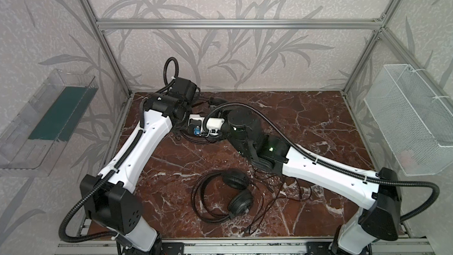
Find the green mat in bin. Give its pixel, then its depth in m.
(70, 106), 0.678 m
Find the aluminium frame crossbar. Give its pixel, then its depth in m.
(103, 25), 0.956 m
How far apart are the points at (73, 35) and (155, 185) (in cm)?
64.5
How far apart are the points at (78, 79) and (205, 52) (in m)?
0.542
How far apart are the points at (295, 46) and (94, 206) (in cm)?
98.4
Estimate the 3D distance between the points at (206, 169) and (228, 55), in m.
0.547
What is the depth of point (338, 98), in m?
1.217
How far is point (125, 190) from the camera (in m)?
0.419
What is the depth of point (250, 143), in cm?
51.3
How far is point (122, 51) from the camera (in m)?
1.081
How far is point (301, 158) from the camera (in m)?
0.498
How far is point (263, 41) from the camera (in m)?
1.060
